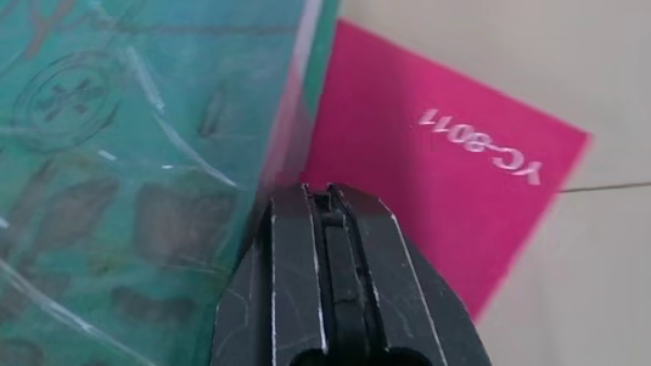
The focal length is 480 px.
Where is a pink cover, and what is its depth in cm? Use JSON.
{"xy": [439, 159], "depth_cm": 11.0}
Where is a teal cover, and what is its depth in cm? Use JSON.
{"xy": [69, 139], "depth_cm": 11.0}
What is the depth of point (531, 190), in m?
0.102
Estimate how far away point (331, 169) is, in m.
0.111
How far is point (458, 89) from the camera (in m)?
0.116
